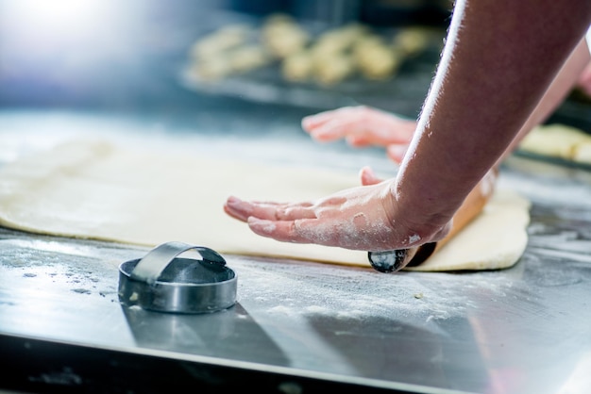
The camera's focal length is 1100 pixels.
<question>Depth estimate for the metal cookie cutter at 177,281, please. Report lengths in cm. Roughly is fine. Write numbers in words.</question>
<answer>ninety centimetres</answer>
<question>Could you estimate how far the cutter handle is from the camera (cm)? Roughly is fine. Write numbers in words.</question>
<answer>eighty-five centimetres</answer>
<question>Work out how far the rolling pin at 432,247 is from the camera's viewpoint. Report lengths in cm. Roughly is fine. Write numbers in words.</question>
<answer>one hundred one centimetres</answer>
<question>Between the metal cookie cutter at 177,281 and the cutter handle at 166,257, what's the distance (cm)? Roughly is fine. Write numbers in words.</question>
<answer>five centimetres</answer>
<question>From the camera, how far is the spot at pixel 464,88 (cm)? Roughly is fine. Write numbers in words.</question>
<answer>eighty centimetres</answer>
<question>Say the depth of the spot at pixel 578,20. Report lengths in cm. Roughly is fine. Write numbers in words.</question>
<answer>seventy-five centimetres</answer>
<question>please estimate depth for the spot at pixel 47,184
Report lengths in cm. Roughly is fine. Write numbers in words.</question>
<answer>one hundred twenty centimetres</answer>
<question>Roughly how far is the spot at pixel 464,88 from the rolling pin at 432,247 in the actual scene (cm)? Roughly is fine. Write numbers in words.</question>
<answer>twenty-five centimetres</answer>
